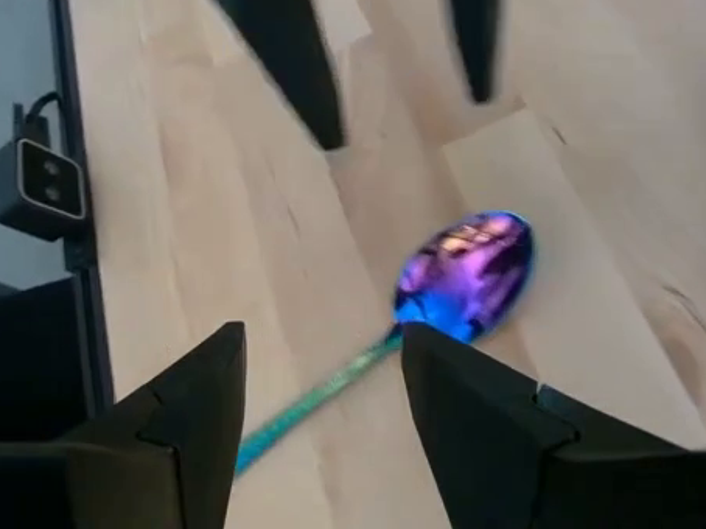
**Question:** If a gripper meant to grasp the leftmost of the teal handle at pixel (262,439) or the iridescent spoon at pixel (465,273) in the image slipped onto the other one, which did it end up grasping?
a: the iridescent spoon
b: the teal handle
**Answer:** a

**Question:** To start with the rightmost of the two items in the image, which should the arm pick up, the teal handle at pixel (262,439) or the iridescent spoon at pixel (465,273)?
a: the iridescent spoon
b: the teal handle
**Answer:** a

